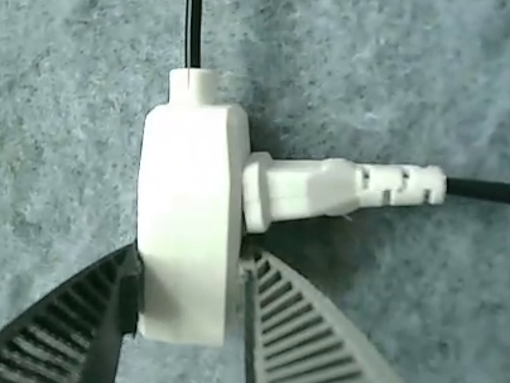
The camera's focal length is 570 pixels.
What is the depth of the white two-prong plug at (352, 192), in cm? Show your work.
Real span ~ 3.7 cm
Edges: (244, 192), (444, 192)
Span in the image = 444 - 244 = 200 px
Distance from the camera = focal length * real span / span in the image = 570 * 3.7 / 200 = 10.5 cm
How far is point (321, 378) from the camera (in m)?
0.087
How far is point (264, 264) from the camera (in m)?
0.117
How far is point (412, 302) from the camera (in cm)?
12.0
